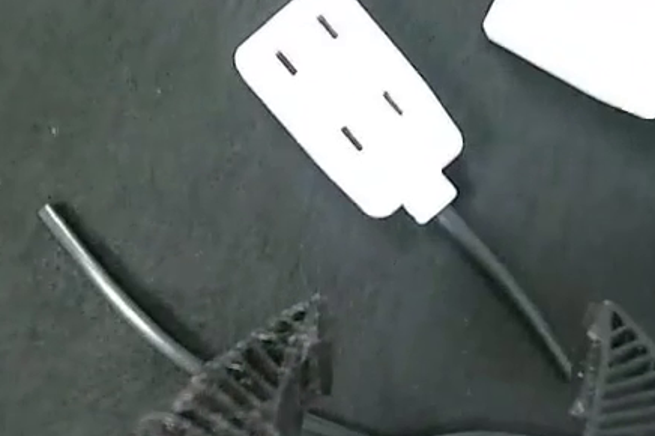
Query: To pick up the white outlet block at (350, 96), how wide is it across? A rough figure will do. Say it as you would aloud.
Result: Three centimetres
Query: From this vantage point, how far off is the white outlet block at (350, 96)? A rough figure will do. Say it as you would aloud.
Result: Fifteen centimetres
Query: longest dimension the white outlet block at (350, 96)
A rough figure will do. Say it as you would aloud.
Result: Six centimetres
